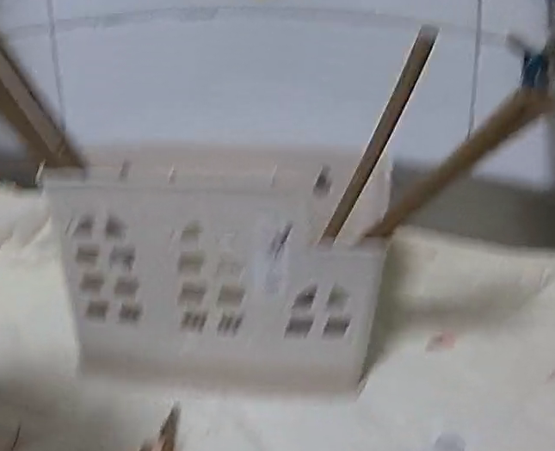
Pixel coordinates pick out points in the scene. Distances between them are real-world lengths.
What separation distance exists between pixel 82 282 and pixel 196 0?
0.232 m

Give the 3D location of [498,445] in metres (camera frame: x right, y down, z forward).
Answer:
(0.145, 0.126, 0.293)

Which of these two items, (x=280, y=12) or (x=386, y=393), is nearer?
(x=386, y=393)

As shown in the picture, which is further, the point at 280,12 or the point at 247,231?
the point at 280,12

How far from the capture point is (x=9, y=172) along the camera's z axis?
0.419 m

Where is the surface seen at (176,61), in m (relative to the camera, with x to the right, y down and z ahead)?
(-0.073, -0.132, 0.402)

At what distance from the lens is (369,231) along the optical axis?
28.5 cm

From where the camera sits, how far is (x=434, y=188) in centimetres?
25.7

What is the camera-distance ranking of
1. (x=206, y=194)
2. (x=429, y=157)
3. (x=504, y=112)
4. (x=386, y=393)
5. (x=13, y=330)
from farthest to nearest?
(x=429, y=157), (x=13, y=330), (x=386, y=393), (x=206, y=194), (x=504, y=112)

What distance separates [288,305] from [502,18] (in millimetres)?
277

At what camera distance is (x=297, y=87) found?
40.2cm

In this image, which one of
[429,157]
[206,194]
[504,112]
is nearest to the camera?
[504,112]

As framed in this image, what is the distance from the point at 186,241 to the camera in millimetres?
280

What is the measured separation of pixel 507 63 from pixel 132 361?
354mm

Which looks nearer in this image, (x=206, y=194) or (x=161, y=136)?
(x=206, y=194)

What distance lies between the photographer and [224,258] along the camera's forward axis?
284 mm

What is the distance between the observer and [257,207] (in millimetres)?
270

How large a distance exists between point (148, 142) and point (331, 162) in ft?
0.580

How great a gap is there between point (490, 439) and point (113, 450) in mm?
234

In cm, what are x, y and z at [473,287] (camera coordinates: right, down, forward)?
(15.6, 4.1, 39.9)

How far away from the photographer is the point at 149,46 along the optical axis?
39.8 centimetres

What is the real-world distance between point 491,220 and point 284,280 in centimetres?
20.3

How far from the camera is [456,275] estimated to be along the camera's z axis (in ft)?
1.312
